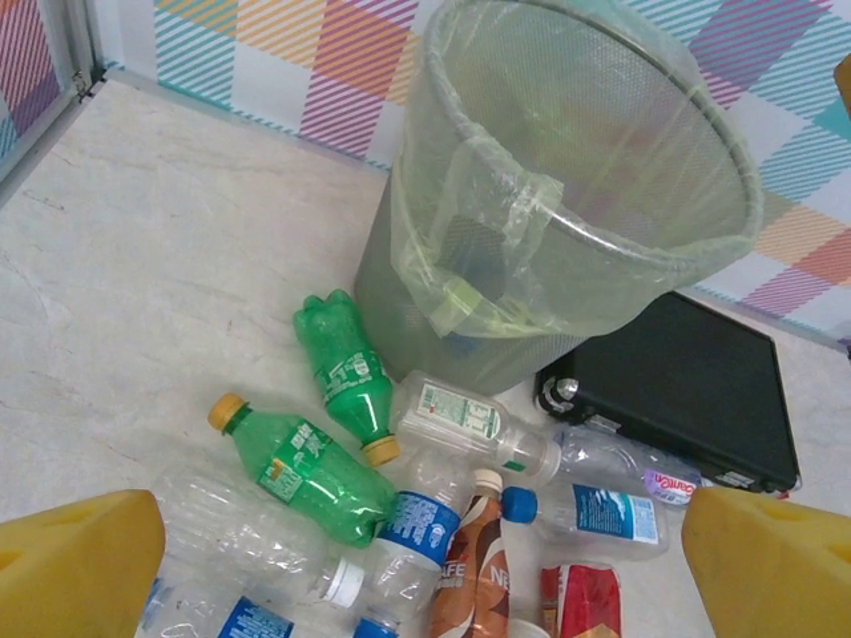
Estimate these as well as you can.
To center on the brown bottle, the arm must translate right.
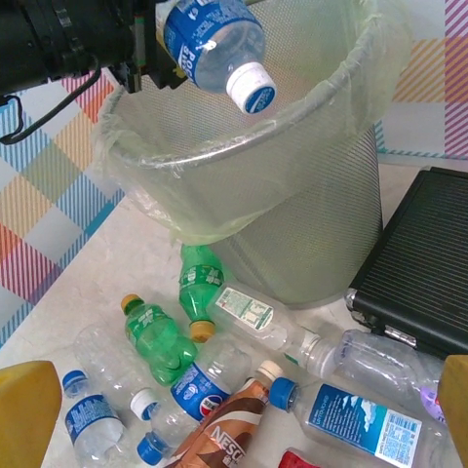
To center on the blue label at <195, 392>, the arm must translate left.
